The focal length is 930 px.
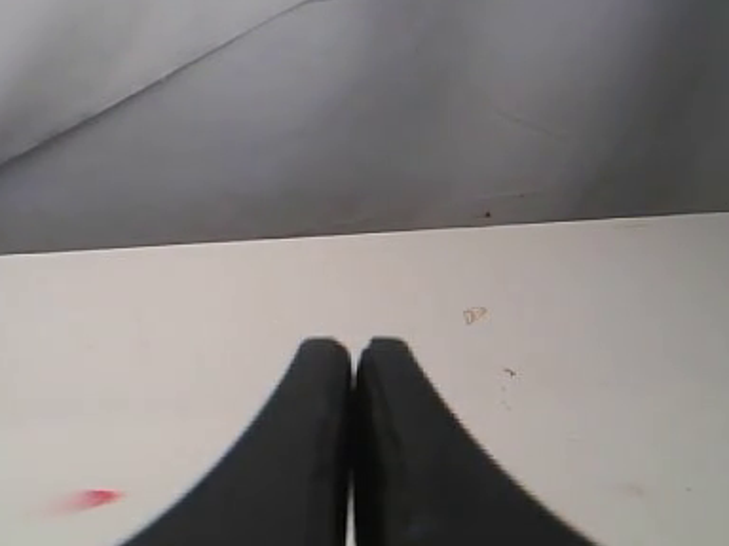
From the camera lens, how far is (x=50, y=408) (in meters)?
0.532

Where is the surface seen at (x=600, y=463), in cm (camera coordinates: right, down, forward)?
(11.2, 9.0, 46.0)

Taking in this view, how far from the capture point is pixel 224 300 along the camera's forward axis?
0.632 meters

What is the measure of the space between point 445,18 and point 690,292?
43.0cm

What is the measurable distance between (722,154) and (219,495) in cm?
99.6

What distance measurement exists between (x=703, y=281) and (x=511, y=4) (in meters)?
0.408

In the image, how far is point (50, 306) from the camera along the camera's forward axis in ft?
2.099

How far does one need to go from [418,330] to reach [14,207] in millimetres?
576

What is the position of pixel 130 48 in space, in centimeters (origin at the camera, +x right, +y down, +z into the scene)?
(-23.1, -22.1, 90.3)

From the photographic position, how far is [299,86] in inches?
36.94

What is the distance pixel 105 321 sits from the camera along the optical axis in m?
0.616

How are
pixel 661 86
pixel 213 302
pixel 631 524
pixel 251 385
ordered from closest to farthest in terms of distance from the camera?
pixel 631 524 → pixel 251 385 → pixel 213 302 → pixel 661 86

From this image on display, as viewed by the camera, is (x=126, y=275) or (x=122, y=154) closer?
(x=126, y=275)

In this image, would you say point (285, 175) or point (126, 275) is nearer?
point (126, 275)

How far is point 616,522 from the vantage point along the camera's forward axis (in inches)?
16.79

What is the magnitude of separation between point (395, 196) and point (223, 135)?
0.195 metres

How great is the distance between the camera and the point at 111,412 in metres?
0.524

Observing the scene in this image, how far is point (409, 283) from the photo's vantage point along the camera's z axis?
0.635 meters

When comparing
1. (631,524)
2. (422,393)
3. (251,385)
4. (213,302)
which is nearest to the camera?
(422,393)

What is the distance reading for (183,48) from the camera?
90.8 centimetres

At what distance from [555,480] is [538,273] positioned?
8.18 inches

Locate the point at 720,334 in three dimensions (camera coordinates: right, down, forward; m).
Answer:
(0.206, 0.035, 0.555)

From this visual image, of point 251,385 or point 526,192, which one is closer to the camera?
point 251,385
